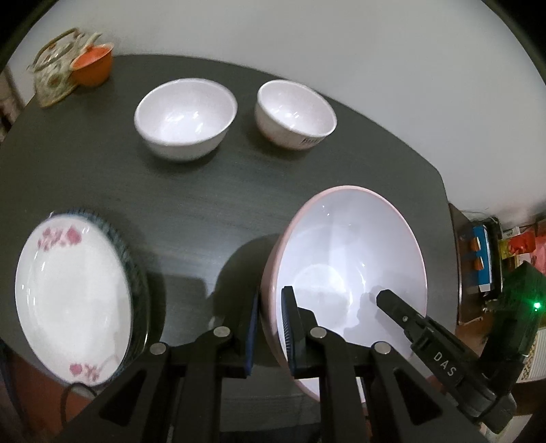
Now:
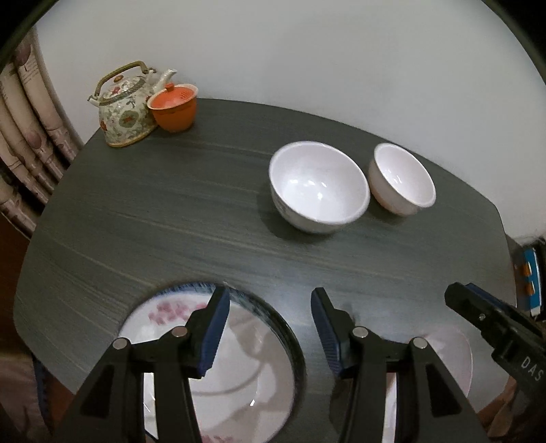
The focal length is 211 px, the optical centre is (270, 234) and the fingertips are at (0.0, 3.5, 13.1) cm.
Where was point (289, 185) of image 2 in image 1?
[160, 117]
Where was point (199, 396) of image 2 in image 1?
[68, 317]
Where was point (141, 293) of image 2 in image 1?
[31, 224]
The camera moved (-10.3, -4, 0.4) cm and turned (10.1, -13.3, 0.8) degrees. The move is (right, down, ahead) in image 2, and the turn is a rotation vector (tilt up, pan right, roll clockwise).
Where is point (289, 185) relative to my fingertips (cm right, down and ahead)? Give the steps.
Same point in image 1: (160, 117)
Lens distortion: too large to triangulate
Estimated depth ≈ 25.8 cm
Right of the camera ≈ 2.3 cm
Down from the camera ≈ -6.2 cm
From the fingertips = (right, down, depth) - fingertips = (2.3, -6.2, 25.8) - (0.0, 3.5, 13.1) = (2.3, -9.7, 12.7) cm
Between the fingers? no
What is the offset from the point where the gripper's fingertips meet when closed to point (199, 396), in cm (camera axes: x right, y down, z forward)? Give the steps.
Same point in image 1: (68, 317)
Lens distortion: too large to triangulate
Estimated depth ≈ 15.4 cm
Right of the camera ≈ -7.1 cm
Down from the camera ≈ 16.1 cm
From the fingertips = (right, down, depth) - fingertips = (-7.1, 16.1, 15.4) - (0.0, 3.5, 13.1) = (-7.1, 12.6, 2.3) cm
Between the fingers? no
